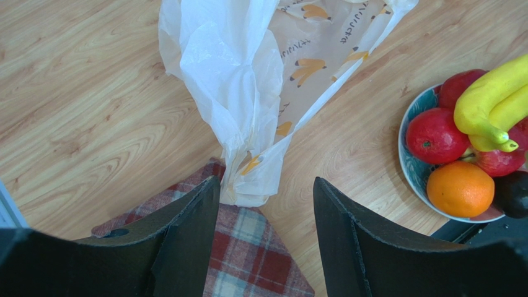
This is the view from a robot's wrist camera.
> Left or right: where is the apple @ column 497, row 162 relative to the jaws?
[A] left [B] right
B
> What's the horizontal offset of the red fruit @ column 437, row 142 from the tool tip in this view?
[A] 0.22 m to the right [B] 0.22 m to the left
A
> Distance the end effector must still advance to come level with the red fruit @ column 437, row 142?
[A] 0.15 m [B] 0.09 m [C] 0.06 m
A
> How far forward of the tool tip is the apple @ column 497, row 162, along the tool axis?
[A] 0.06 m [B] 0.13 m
B
